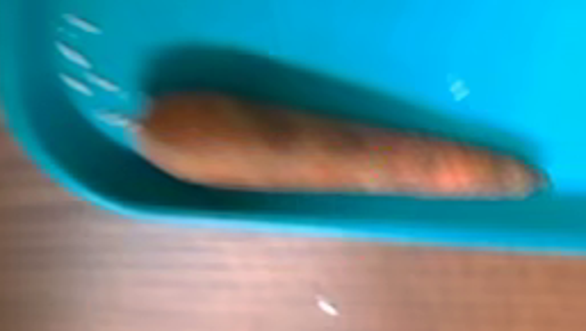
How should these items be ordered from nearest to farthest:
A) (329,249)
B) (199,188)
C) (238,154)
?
(238,154)
(199,188)
(329,249)

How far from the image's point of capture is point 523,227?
0.775 ft

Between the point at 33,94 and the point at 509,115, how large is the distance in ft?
0.470

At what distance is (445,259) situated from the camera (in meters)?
0.263

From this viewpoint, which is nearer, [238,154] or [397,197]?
[238,154]

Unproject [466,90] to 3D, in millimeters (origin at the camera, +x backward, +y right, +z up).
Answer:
(-226, 53, 23)

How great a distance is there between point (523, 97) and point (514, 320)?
0.093 metres

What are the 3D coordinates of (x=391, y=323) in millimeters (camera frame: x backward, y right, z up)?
(-277, 35, -57)

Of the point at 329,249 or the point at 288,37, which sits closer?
the point at 288,37

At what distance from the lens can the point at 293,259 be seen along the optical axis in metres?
0.260

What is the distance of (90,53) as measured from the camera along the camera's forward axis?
21.5cm

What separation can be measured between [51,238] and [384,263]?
0.375 ft

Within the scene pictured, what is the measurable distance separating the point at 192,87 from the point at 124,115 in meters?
0.023

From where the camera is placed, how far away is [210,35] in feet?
0.701

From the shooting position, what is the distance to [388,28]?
0.215 meters

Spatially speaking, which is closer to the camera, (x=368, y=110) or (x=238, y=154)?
(x=238, y=154)

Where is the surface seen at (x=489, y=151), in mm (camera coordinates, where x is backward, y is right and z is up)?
(-231, 60, 5)

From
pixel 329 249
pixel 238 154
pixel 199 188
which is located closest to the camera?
pixel 238 154

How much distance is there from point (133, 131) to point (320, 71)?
60mm

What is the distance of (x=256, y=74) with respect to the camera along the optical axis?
0.221 metres

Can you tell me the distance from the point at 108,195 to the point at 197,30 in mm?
57

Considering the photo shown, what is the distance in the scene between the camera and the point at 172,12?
0.209 meters

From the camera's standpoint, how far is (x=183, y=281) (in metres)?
0.263
